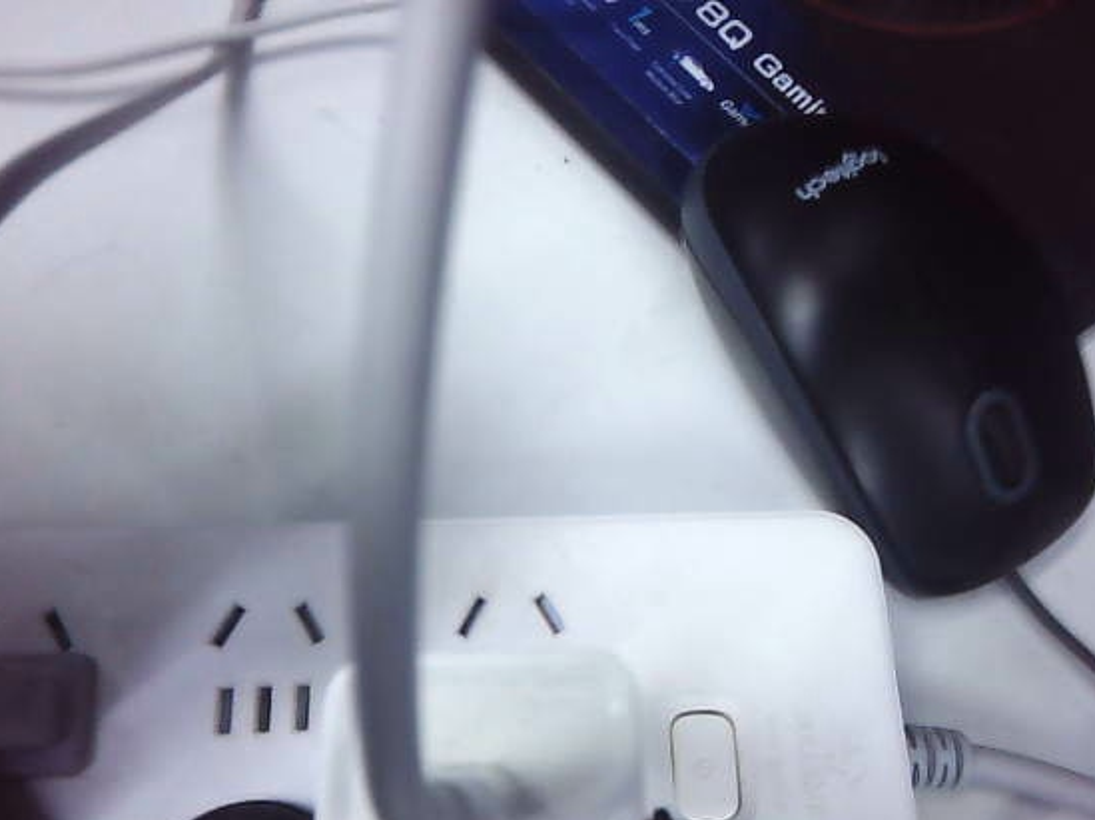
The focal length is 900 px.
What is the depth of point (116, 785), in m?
0.149
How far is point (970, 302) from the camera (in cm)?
18.3
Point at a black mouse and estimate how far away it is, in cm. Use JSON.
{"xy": [908, 324], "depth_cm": 18.1}
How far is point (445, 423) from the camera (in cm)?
21.4
